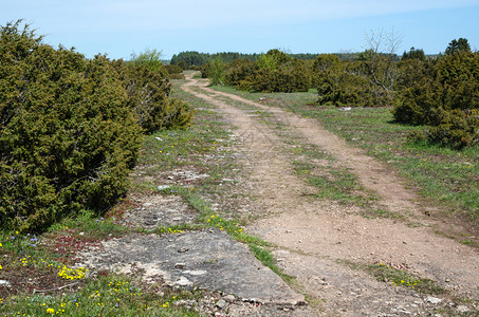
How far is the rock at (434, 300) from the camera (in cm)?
403.5
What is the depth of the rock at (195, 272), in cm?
423.2
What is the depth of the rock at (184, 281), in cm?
398.8
